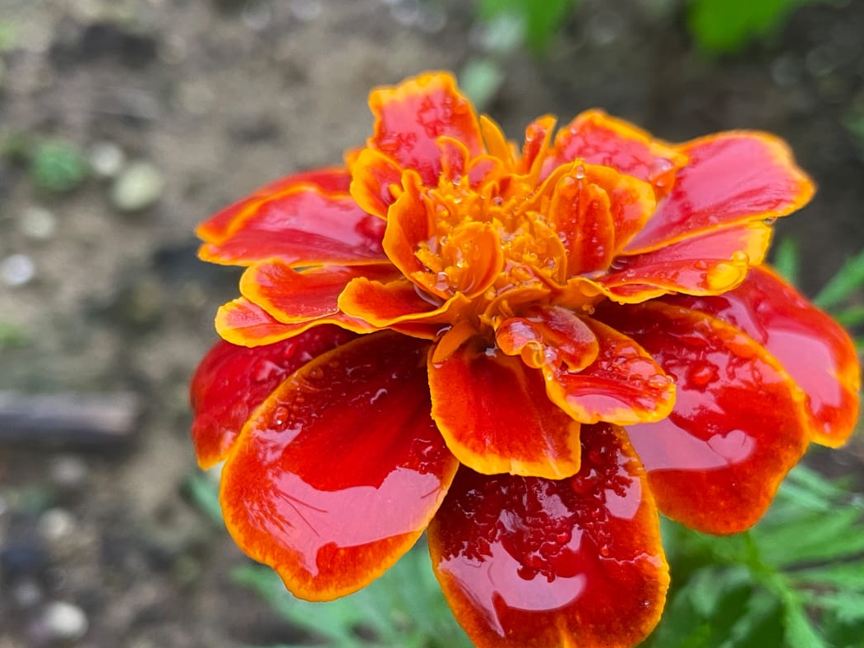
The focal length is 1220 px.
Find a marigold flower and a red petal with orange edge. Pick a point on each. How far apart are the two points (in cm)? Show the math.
Marigold flower: pixel (512, 363), depth ≈ 9.1 cm
Red petal with orange edge: pixel (339, 467), depth ≈ 8.8 cm
Difference across the image ≈ 1.5 cm
Depth difference = 9.1 - 8.8 = 0.3 cm
Distance = √(difference across the image² + depth difference²) = √(1.5² + 0.3²) = 1.5 cm
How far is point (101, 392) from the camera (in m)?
0.202
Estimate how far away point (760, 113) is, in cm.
24.3
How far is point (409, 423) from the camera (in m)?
0.091
